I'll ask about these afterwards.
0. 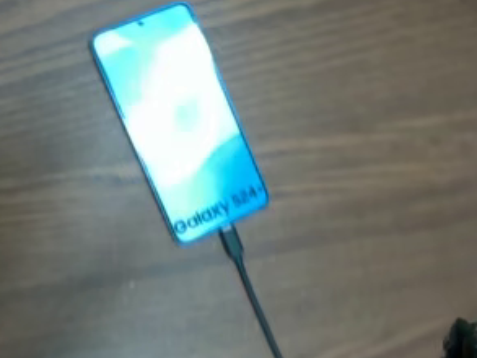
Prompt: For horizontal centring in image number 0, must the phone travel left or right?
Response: right

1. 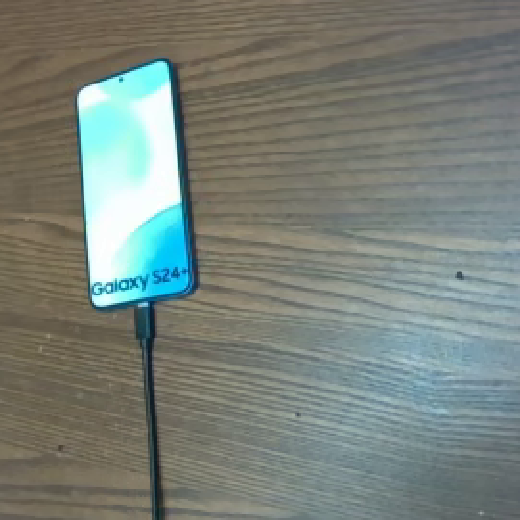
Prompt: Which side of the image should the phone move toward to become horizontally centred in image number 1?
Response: right

